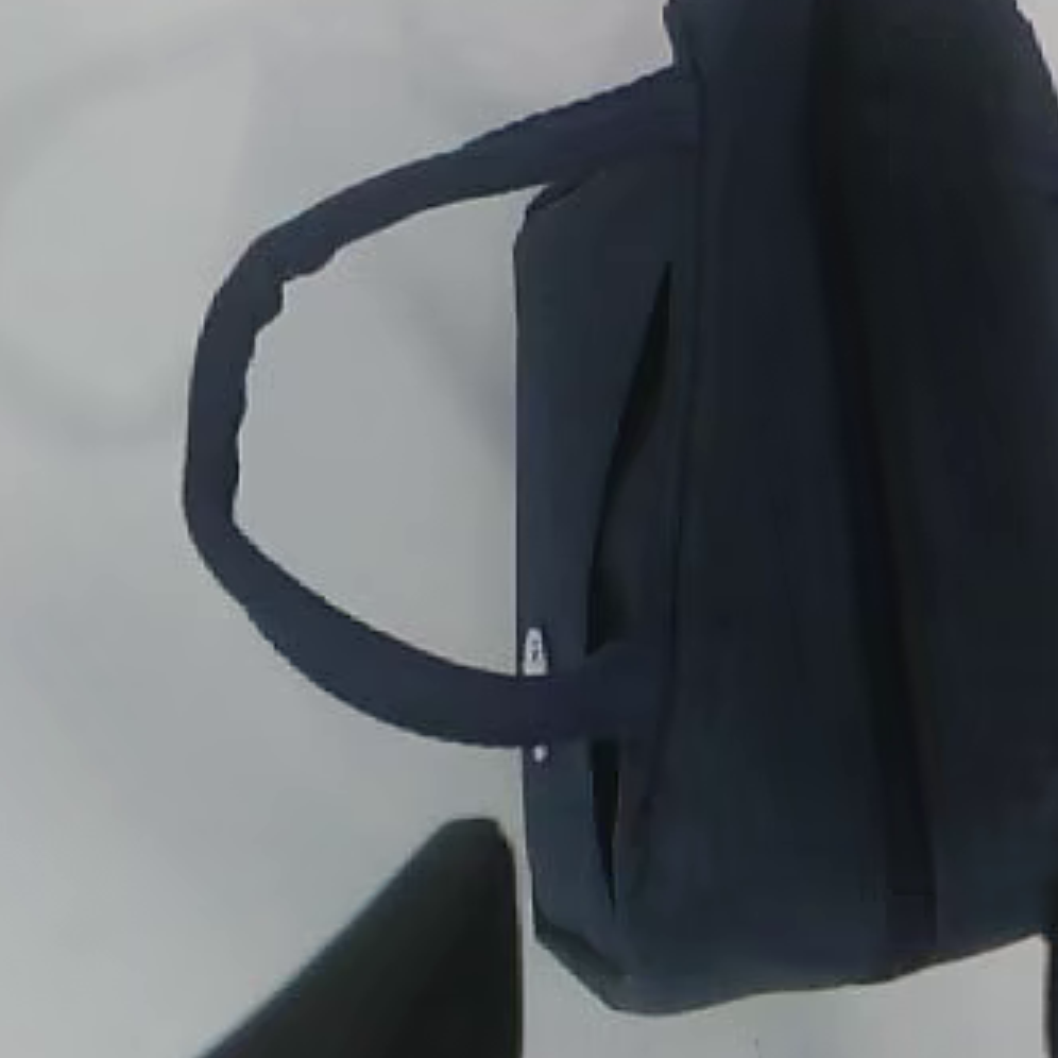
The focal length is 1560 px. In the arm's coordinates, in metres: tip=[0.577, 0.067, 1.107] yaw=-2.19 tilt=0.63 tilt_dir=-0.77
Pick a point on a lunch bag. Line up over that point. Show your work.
Lunch bag: at (823, 441)
Going straight down, the gripper lands at: (663, 921)
Error right in the picture ≈ 0.030 m
Error up in the picture ≈ 0.098 m
Picture right, in the arm's axes = (cos(yaw), sin(yaw)) = (cos(-2.19), sin(-2.19)) = (-0.580, -0.814)
Picture up, in the arm's axes = (-sin(yaw), cos(yaw)) = (0.814, -0.580)
Move = error right × picture right + error up × picture up = 0.030 × (-0.580, -0.814) + 0.098 × (0.814, -0.580) = (0.062, -0.081) m
Target = tip + move = (0.577, 0.067) + (0.062, -0.081) = (0.639, -0.014) m
Distance to move = √(0.062² + (-0.081)²) = 0.102 m
Lined up already (within 0.02 m)? 0.102 ≥ 0.02, so no
